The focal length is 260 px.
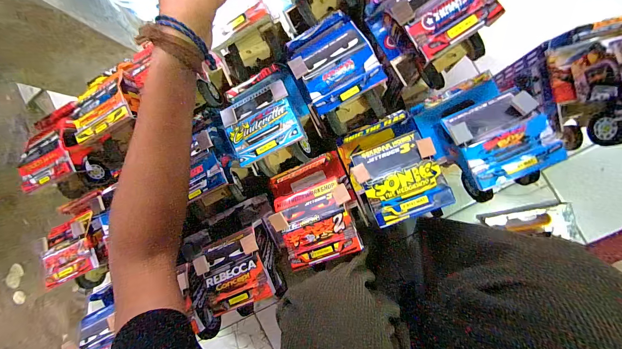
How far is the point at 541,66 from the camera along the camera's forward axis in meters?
0.41

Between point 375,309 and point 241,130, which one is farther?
point 375,309

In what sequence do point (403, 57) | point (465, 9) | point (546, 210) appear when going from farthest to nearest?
point (546, 210), point (403, 57), point (465, 9)

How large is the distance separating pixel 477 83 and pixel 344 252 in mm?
300

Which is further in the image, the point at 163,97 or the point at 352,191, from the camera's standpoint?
the point at 352,191

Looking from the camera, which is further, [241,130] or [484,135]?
[241,130]

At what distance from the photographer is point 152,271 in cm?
28.2

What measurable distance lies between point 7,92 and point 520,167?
1443 mm

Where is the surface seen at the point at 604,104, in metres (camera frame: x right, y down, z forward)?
(0.370, -0.088, 0.333)

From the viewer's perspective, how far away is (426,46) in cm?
32.8

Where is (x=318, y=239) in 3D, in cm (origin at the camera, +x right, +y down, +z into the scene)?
(1.0, 8.9, 36.2)

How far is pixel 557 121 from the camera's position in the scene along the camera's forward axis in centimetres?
39.1

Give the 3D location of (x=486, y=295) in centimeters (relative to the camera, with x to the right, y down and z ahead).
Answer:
(32.9, 22.7, 49.4)

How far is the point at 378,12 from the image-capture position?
40.6 cm

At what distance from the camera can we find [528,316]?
43.1cm

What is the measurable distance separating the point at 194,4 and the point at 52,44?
1.735 feet

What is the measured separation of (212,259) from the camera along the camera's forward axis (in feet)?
1.31

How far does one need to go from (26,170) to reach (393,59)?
0.64 metres

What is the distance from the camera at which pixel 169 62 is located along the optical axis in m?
0.28

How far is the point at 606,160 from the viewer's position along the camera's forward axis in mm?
596

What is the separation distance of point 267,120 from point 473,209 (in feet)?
1.84

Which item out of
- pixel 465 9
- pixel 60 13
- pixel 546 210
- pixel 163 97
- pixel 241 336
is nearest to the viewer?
pixel 163 97

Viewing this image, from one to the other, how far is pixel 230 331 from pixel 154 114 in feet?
2.22
